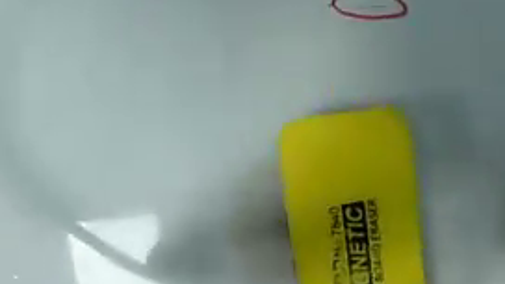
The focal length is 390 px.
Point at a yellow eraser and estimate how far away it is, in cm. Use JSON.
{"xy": [349, 186], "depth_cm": 14.0}
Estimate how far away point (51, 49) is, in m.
0.158
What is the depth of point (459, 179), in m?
0.167
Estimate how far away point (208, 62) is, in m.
0.162
